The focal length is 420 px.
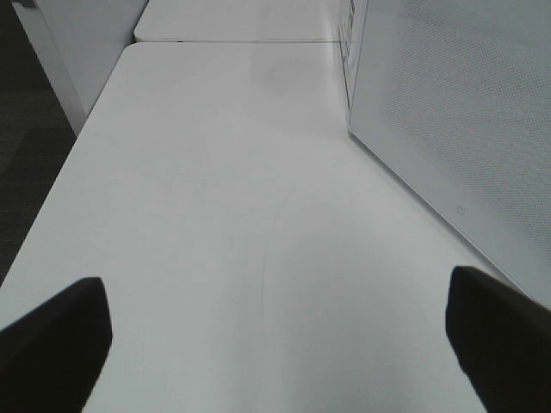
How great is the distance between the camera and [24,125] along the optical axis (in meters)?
1.70

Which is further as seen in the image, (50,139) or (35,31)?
(50,139)

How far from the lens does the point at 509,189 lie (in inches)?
14.03

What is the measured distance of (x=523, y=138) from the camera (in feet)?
1.07

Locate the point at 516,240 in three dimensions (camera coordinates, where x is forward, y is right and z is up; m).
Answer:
(0.370, 0.209, -0.045)

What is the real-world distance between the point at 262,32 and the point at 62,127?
1244mm

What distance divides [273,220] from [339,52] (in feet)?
1.17

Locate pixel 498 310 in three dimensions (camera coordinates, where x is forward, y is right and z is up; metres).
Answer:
(0.096, 0.050, -0.027)

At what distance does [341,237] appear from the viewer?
1.452 ft

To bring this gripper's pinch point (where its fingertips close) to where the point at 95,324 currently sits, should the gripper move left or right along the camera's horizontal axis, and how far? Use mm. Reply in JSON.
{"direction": "left", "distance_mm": 46}

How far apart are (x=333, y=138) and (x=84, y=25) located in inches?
14.40

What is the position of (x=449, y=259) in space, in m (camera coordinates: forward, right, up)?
(0.423, 0.174, -0.071)

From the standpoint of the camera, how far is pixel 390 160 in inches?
19.26

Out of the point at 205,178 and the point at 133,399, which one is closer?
the point at 133,399

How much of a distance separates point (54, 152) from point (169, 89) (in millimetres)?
1159

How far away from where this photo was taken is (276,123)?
0.57 meters

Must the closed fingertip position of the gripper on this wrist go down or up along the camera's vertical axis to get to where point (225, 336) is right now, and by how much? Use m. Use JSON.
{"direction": "down", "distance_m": 0.099}

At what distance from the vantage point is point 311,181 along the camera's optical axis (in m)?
0.50

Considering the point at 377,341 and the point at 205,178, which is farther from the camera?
the point at 205,178

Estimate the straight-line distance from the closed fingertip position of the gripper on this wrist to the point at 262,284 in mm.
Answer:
293

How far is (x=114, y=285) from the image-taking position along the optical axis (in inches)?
16.14

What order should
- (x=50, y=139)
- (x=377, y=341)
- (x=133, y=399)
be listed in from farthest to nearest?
1. (x=50, y=139)
2. (x=377, y=341)
3. (x=133, y=399)

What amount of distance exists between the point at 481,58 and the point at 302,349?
27.7 centimetres

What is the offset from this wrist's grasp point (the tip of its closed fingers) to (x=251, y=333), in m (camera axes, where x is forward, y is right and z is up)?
(0.254, -0.019, -0.096)

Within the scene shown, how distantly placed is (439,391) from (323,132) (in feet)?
1.07

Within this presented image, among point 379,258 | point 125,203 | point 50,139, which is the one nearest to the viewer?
point 379,258

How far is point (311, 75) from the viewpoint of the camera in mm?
644
